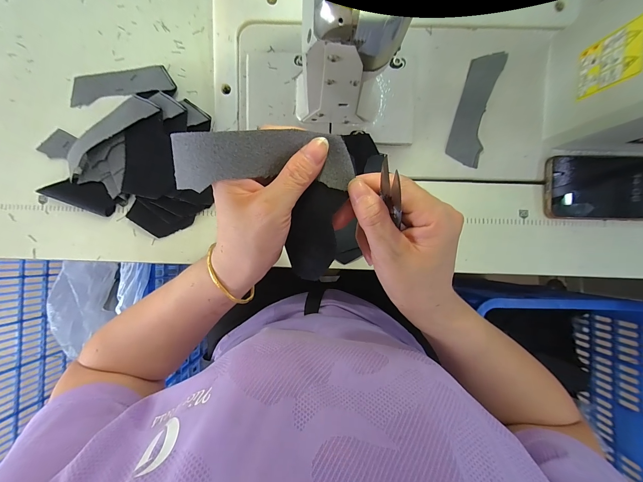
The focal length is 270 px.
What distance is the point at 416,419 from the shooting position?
6.54 inches

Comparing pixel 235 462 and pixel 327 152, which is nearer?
pixel 235 462

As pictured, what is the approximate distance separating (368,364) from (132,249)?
0.311 metres

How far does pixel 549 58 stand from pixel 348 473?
17.91 inches

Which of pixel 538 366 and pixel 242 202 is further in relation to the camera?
pixel 538 366

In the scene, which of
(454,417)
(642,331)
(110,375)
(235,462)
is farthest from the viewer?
(642,331)

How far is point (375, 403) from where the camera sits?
176 mm

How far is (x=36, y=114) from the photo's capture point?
1.124 feet

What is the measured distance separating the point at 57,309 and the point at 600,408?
1285mm

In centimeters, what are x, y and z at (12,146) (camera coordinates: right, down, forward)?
(-38.3, -11.7, 33.6)

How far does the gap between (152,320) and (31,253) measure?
22.9 centimetres

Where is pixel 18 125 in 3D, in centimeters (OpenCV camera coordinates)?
(-37.9, -14.4, 34.0)

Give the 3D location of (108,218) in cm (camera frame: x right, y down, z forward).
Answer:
(-26.2, -2.8, 33.5)

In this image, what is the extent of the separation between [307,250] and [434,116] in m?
0.250

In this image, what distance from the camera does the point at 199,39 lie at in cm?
34.8

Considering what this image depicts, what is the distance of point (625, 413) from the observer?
621 millimetres

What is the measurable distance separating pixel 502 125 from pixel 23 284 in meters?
1.079

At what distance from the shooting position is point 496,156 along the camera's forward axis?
0.334m

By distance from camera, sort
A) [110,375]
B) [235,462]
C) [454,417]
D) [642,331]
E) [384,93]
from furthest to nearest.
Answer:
[642,331], [384,93], [110,375], [454,417], [235,462]

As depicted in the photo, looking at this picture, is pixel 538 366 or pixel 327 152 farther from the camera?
pixel 538 366

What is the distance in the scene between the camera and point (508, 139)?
33.2cm

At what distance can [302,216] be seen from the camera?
0.205m

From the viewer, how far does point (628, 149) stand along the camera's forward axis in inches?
12.44
